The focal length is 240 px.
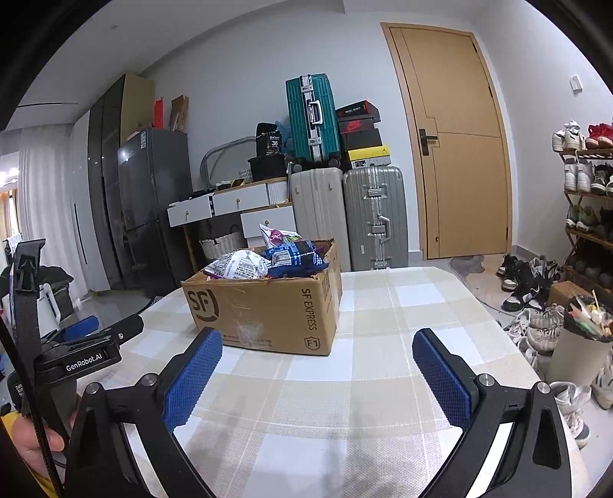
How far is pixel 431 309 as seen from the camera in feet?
1.168

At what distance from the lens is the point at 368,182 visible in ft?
4.720

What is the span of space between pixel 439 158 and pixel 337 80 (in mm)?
1213

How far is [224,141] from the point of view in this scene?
6.584 ft

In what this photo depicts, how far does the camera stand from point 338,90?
69.07 inches

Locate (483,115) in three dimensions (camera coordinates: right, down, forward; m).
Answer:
(1.713, -1.537, 1.585)

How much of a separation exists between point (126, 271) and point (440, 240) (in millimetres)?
3543

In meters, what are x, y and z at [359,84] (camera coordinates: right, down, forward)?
(0.408, -1.694, 1.709)

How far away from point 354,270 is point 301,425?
58.07 inches

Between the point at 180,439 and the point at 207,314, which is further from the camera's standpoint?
the point at 207,314

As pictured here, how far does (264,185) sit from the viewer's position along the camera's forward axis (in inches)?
61.96

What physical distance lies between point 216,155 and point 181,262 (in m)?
1.130

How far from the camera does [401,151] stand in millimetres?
1887

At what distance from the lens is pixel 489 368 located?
20.1 cm

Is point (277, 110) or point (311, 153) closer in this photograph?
point (311, 153)

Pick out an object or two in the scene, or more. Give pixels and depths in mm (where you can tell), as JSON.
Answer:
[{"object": "filled bin", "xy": [582, 345]}, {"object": "shoe rack", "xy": [590, 215]}, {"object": "blue bag", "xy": [295, 257], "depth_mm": 286}]

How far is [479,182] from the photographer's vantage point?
1.842m

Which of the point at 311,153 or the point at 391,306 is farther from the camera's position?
the point at 311,153
